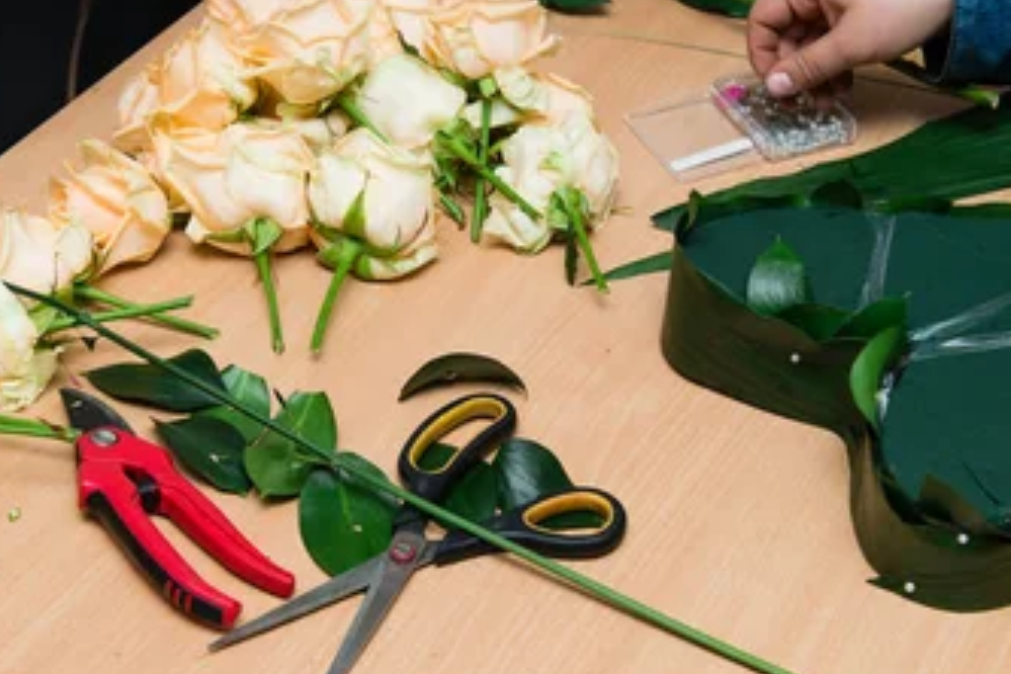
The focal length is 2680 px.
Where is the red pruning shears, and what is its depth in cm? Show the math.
Position in the image: (168, 493)
Edges: (62, 390), (238, 617)
Size in pixels = √((238 − 62)² + (617 − 390)²) = 287 px
Physical size ≈ 13.1 cm
Distance from the camera = focal length × physical size ÷ size in pixels = 2680 × 13.1 ÷ 287 = 122.3 cm
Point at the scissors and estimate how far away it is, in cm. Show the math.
Position in the image: (450, 544)
Edges: (211, 651), (599, 490)
Size in pixels = √((599 − 211)² + (651 − 490)²) = 420 px
Physical size ≈ 19.1 cm
Distance from the camera = focal length × physical size ÷ size in pixels = 2680 × 19.1 ÷ 420 = 121.9 cm
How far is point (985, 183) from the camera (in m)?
1.439
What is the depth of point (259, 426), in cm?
125.8
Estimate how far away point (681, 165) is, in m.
1.458
